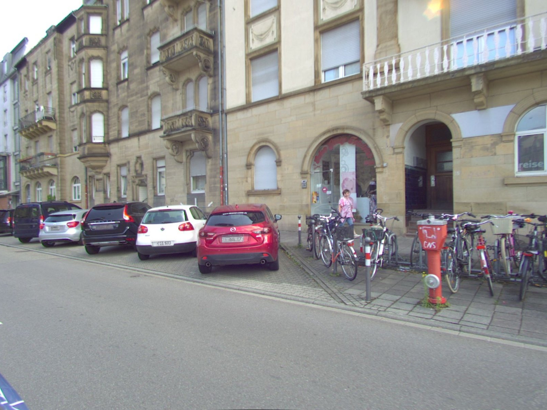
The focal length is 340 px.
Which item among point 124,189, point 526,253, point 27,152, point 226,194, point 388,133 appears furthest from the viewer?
point 27,152

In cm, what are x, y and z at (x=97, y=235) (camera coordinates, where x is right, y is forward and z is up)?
(-546, 1036, -93)

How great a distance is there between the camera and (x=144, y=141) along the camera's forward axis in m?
20.0

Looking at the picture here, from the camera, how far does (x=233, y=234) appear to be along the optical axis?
22.6 feet

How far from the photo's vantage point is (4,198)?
38.4m

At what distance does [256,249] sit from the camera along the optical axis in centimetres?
681

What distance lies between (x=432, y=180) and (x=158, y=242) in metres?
10.00

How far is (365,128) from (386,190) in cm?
216

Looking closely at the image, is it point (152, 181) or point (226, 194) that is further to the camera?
point (152, 181)

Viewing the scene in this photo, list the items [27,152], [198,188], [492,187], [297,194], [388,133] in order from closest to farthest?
1. [492,187]
2. [388,133]
3. [297,194]
4. [198,188]
5. [27,152]

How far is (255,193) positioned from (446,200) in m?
7.31

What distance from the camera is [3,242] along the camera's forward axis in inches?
664

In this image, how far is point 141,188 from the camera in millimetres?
21319

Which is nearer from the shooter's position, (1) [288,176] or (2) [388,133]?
(2) [388,133]

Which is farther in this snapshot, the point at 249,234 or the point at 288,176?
the point at 288,176

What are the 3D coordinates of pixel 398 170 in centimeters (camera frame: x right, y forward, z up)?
(395, 1100, 106)

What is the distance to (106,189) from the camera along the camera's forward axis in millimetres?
23374

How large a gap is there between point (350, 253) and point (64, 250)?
38.3ft

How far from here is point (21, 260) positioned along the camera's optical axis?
10577 mm

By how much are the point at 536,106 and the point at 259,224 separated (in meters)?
7.93

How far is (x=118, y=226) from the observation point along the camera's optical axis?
1063 cm

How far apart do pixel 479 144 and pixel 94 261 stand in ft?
37.6

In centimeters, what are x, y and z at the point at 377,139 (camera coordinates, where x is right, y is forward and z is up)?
(340, 1136, 210)
